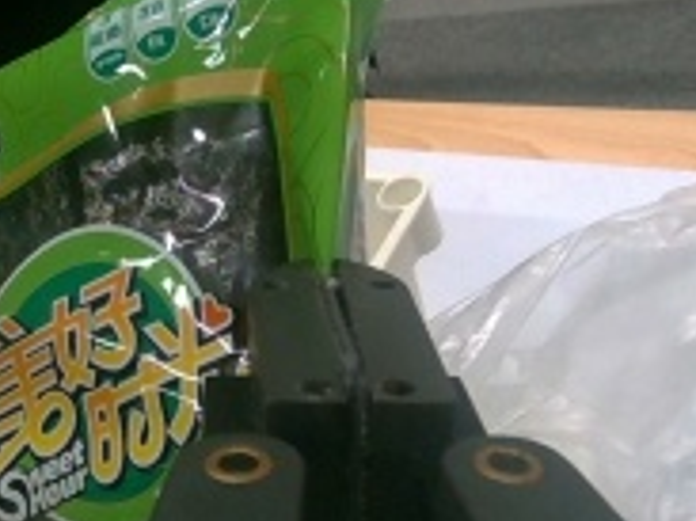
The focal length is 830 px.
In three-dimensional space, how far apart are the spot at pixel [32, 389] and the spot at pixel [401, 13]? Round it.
1.85 m
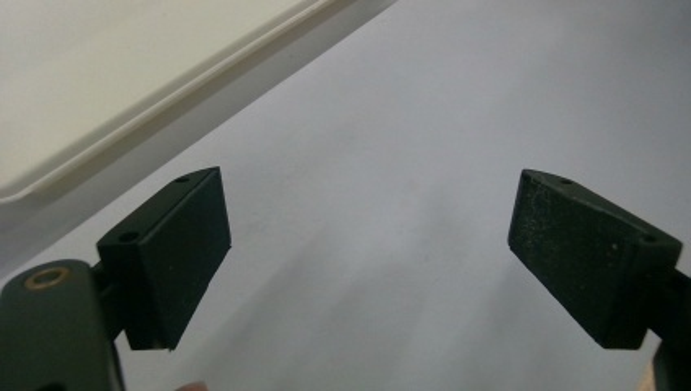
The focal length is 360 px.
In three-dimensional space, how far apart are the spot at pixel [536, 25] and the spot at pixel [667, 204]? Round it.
0.12 m
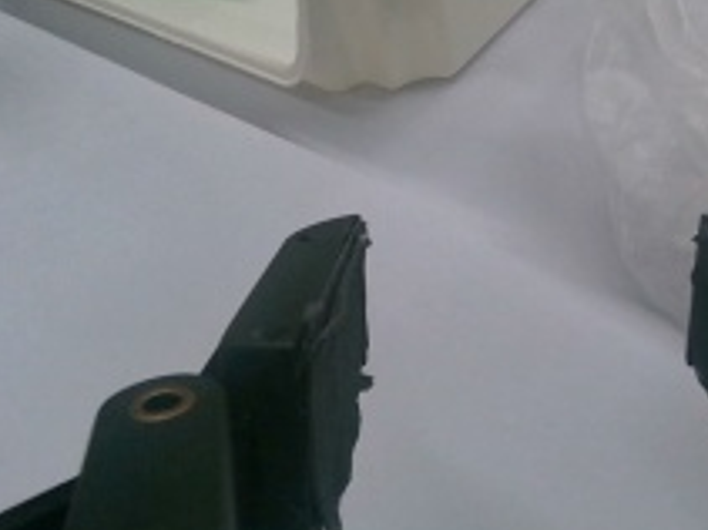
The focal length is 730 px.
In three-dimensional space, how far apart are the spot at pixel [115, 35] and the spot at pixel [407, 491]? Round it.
0.25 m
